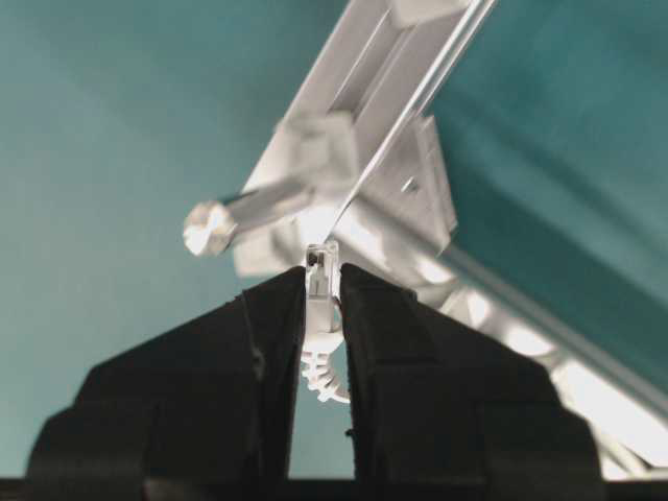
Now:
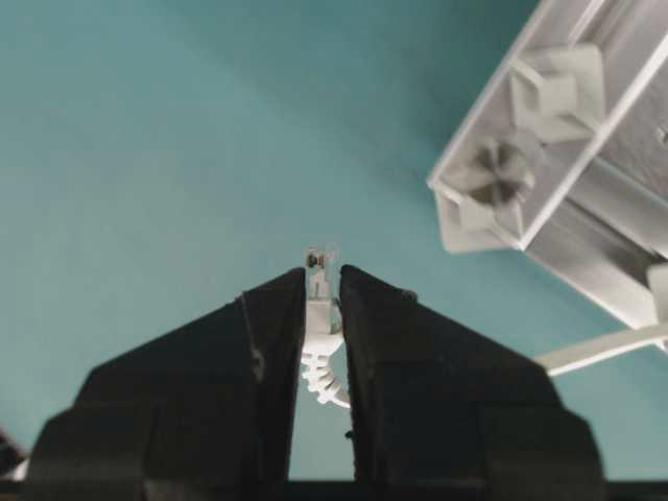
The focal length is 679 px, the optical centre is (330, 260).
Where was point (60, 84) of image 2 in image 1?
out of view
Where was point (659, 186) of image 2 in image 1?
[406, 229]
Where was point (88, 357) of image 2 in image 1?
out of view
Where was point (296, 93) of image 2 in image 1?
[143, 131]
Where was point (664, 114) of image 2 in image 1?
[407, 170]
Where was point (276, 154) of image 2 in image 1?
[127, 184]
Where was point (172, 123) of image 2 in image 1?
[40, 153]
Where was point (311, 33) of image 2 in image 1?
[153, 80]
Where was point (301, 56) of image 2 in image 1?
[145, 99]
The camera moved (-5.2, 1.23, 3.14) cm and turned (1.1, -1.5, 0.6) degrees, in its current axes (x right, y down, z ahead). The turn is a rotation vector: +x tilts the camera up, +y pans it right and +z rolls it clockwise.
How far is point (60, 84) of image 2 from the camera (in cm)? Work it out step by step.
In image 1: out of view, so can't triangulate
Depth: about 25.3 cm
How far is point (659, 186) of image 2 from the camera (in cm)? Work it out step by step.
In image 1: (406, 229)
Lens distortion: small
Corrected for the turn = (406, 229) rotated by (-1.1, 1.5, -0.6) degrees = (424, 241)
Disparity in x = 424 - 659 = -235 px
Pixels from centre = 424 - 330 = 94 px
Depth = (focal length * move right - pixels from centre * move ahead) / disparity = (679 * (-5.2) - 94 * 3.14) / (-235) = (-3530.8 - 295.16) / (-235) = -3825.96 / (-235) = 16.3 cm
